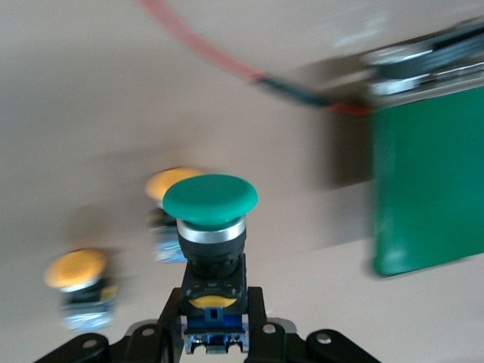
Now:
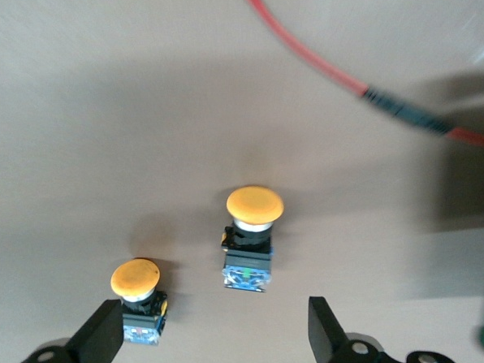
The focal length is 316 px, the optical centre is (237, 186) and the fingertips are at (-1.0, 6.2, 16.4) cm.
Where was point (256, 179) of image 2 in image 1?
[177, 161]
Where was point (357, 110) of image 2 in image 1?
[254, 92]
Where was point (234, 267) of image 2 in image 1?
[167, 242]
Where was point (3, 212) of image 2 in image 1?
out of view
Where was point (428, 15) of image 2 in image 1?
[300, 10]
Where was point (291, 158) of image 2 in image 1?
[205, 139]
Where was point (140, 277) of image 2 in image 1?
[81, 268]
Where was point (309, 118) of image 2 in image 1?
[214, 102]
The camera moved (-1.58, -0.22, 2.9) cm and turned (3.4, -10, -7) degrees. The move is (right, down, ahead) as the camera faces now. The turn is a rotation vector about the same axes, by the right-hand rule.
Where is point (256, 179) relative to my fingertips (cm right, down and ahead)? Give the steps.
Same point in image 1: (177, 161)
Lens distortion: small
Corrected for the turn = (177, 161) rotated by (-3.4, 10, 7) degrees = (235, 176)
Shift in x = 235 − 256 = -21 px
Pixels from centre = 235 − 237 = -2 px
Depth = (focal length × move right − pixels from centre × move ahead) ÷ shift = (316 × (-1.58) − (-2) × 2.9) ÷ (-21) = (-499.28 − (-5.8)) ÷ (-21) = -493.48 ÷ (-21) = 23.5 cm
Right of the camera = (x − centre x) × depth ÷ focal length = (256 − 237) × 23.5 ÷ 316 = 1.4 cm
Down from the camera = (y − centre y) × depth ÷ focal length = (179 − 186) × 23.5 ÷ 316 = -0.5 cm
Offset = (right, down, depth) − fingertips = (1.4, -0.5, 23.5) − (-1.0, 6.2, 16.4) = (2.4, -6.7, 7.1) cm
Between the fingers? no
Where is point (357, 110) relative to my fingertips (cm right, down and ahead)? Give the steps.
Same point in image 1: (254, 92)
Lens distortion: small
Corrected for the turn = (254, 92) rotated by (-3.4, 10, 7) degrees = (320, 116)
Shift in x = 320 − 357 = -37 px
Pixels from centre = 320 − 237 = 83 px
Depth = (focal length × move right − pixels from centre × move ahead) ÷ shift = (316 × (-1.58) − 83 × 2.9) ÷ (-37) = (-499.28 − 240.7) ÷ (-37) = -739.98 ÷ (-37) = 20.0 cm
Right of the camera = (x − centre x) × depth ÷ focal length = (357 − 237) × 20.0 ÷ 316 = 7.6 cm
Down from the camera = (y − centre y) × depth ÷ focal length = (110 − 186) × 20.0 ÷ 316 = -4.8 cm
Offset = (right, down, depth) − fingertips = (7.6, -4.8, 20.0) − (-1.0, 6.2, 16.4) = (8.6, -11.0, 3.6) cm
Between the fingers? no
